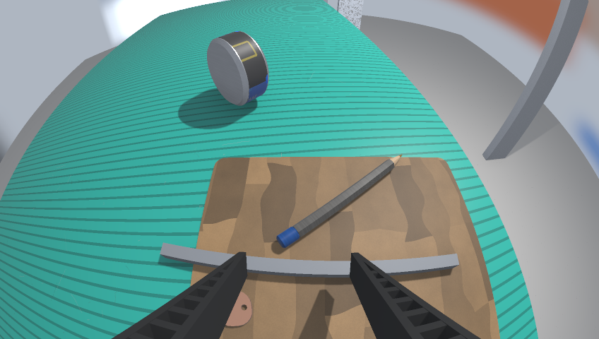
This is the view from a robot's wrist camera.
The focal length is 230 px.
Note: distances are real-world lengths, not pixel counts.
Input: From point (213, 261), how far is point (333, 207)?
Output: Approx. 9.4 cm
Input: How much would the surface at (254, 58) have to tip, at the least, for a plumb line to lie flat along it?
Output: Approx. 30°
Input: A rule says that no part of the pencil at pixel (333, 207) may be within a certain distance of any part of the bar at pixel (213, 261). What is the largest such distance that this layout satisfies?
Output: Approx. 0.9 cm
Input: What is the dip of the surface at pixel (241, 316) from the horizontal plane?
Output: Approx. 0°
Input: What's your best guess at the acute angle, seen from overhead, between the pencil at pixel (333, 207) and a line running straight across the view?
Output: Approx. 37°
